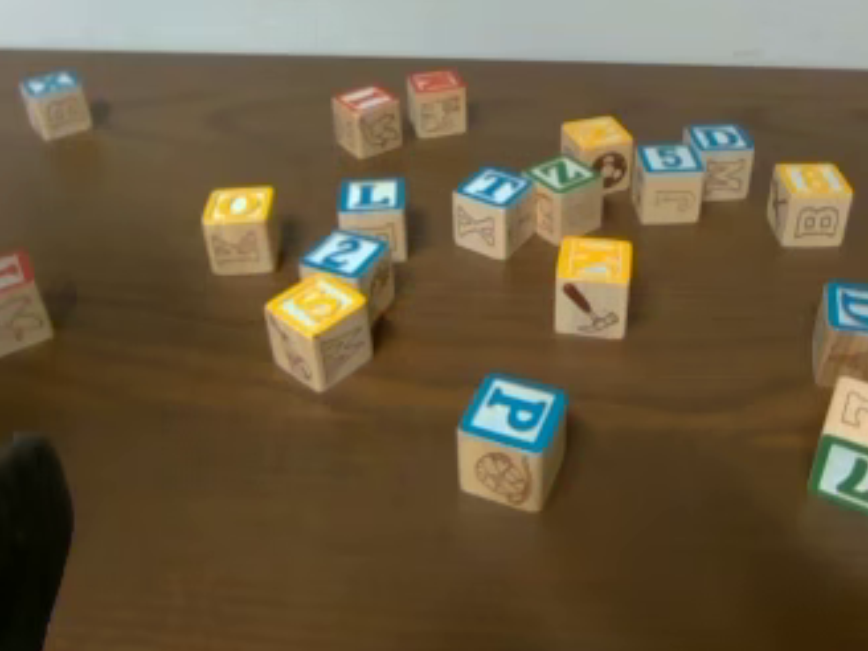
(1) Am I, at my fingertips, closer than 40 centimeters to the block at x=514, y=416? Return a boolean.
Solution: True
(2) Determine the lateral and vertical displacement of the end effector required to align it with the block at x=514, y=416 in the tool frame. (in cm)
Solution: right: 0.7; down: 11.2
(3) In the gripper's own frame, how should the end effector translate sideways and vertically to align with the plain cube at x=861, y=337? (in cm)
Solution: right: 13.6; down: 10.8
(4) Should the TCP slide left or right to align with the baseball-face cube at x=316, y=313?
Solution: left
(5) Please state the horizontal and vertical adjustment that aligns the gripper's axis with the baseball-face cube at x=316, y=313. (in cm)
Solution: left: 6.9; down: 10.7
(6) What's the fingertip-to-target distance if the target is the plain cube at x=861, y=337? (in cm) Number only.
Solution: 26.4
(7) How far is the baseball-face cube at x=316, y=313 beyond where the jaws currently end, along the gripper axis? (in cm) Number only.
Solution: 21.2
